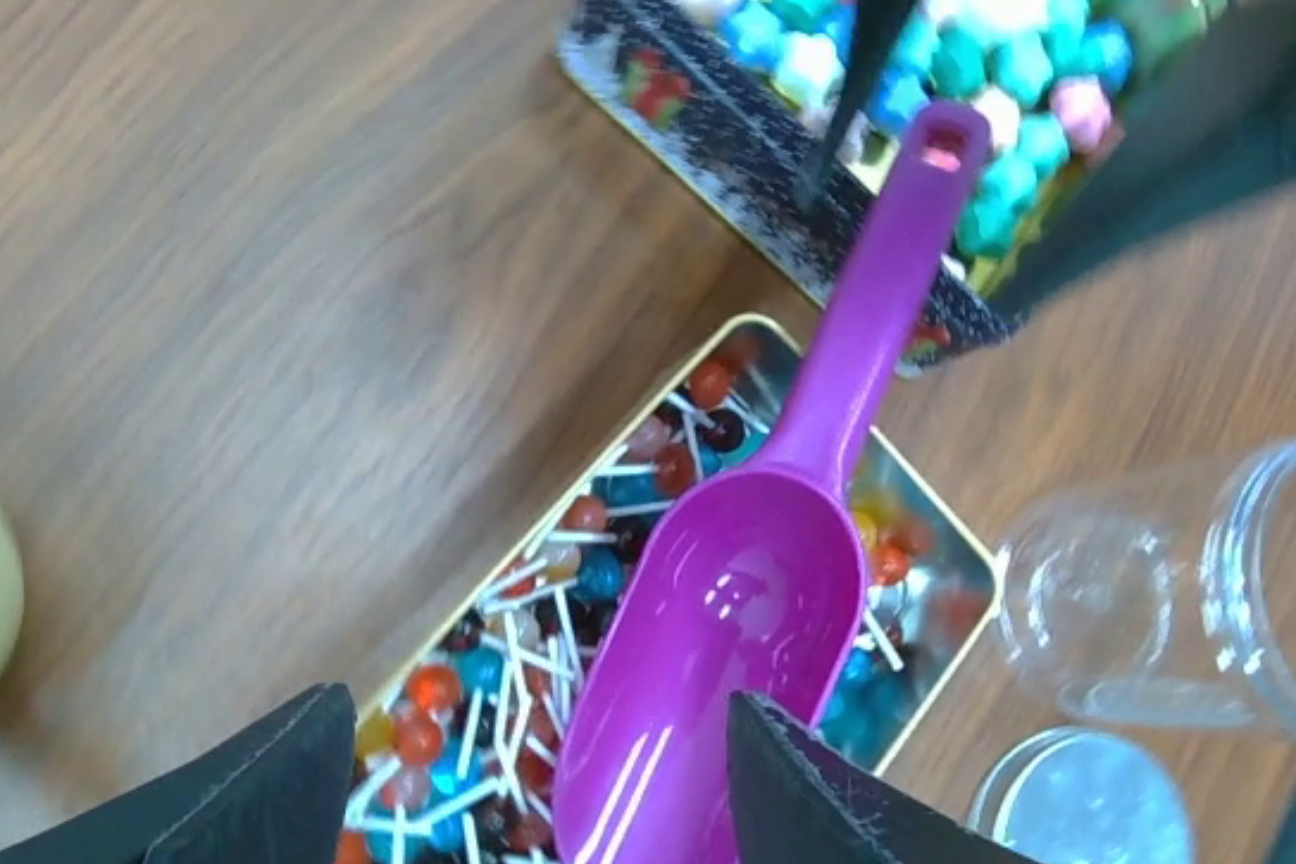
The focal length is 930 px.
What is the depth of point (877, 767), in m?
0.26
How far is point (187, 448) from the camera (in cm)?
25.7
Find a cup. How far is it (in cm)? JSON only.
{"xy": [1170, 593], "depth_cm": 25.9}
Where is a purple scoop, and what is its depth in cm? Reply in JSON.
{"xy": [746, 593], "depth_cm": 25.5}
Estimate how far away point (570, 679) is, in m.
0.26
